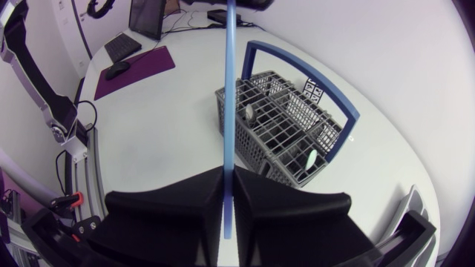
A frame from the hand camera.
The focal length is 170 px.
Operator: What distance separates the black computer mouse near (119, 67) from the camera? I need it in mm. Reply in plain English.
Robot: The estimated depth of the black computer mouse near (119, 67) from the camera is 556 millimetres.
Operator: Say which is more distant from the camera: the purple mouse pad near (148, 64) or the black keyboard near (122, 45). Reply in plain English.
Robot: Of the pair the purple mouse pad near (148, 64) and the black keyboard near (122, 45), the one farther out is the black keyboard.
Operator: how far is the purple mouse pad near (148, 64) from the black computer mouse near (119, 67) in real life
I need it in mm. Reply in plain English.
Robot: The distance of the black computer mouse near (119, 67) from the purple mouse pad near (148, 64) is about 129 millimetres.
